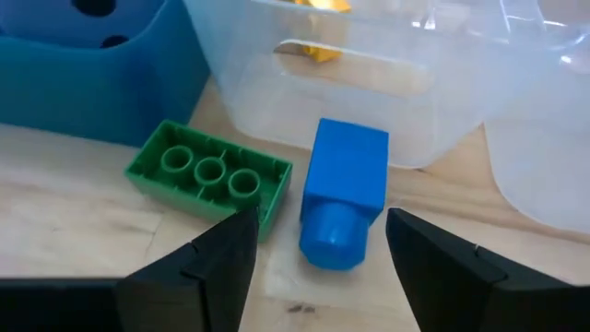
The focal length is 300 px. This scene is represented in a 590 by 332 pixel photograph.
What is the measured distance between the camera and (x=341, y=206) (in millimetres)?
113

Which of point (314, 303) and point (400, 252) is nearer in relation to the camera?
point (400, 252)

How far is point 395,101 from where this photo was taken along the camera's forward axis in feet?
0.607

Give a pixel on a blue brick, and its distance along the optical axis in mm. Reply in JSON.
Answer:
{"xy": [341, 198], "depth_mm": 113}

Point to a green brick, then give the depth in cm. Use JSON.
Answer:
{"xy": [209, 176], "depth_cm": 13.4}

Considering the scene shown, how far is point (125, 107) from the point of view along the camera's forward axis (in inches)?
4.87

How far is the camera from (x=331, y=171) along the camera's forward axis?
0.119 metres

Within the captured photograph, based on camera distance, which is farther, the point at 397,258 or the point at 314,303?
the point at 314,303

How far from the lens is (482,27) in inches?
8.98

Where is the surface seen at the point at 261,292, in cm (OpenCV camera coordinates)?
(-1.4, 5.3, 12.6)

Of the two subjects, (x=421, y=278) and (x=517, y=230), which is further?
(x=517, y=230)

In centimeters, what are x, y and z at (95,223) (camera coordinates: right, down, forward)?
(-9.2, 2.6, 13.7)

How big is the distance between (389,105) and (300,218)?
0.094 m

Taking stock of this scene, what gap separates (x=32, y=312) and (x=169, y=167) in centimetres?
9.9

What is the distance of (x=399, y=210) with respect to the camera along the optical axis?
10.3 centimetres

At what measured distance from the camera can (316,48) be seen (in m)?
0.186

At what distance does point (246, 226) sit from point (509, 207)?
5.54 inches

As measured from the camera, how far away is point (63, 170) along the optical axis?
0.150m

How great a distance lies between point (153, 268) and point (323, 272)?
0.085m
